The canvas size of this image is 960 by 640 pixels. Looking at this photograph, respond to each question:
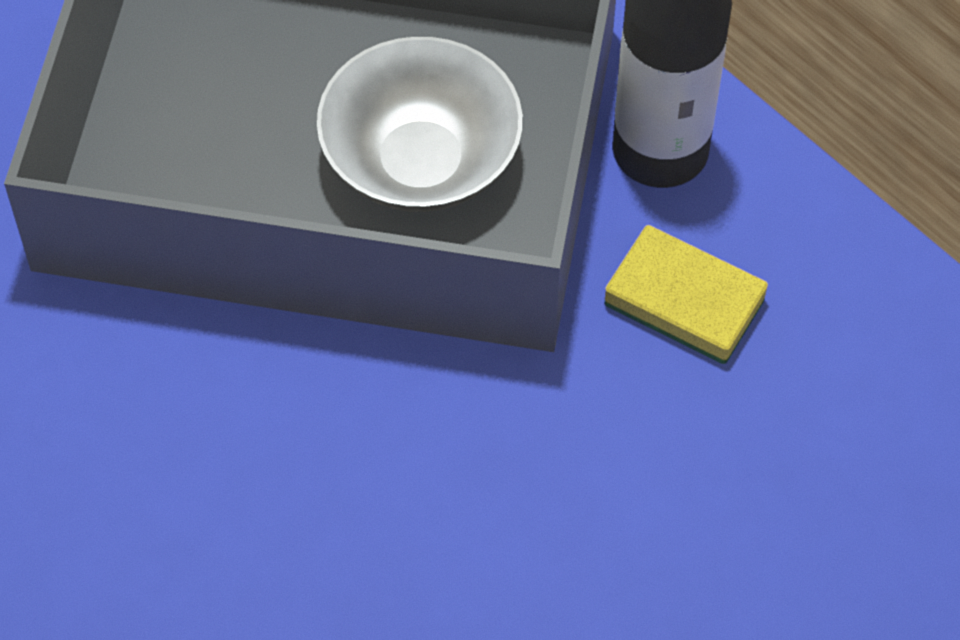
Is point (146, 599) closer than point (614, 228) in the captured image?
Yes

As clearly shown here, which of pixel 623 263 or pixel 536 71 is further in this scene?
pixel 536 71

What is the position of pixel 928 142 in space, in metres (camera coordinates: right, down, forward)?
(0.432, -0.171, 2.303)

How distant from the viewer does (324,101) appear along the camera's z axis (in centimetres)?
182.0

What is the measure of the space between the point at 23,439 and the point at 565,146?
1.549ft

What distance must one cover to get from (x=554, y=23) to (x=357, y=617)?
1.734ft

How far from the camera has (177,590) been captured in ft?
5.49

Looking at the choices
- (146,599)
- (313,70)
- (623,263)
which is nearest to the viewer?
(146,599)

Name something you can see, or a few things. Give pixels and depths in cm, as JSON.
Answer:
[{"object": "bowl", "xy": [419, 123], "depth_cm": 186.5}]

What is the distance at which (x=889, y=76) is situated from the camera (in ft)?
7.50

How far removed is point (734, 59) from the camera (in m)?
2.49

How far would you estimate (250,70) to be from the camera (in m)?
1.90

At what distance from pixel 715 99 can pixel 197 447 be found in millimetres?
460

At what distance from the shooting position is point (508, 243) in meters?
1.81

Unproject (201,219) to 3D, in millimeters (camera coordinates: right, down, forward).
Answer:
(-197, -71, 1695)

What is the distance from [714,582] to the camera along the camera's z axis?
1.68 m

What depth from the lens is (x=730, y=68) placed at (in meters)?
2.51

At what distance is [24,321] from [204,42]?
0.28 m
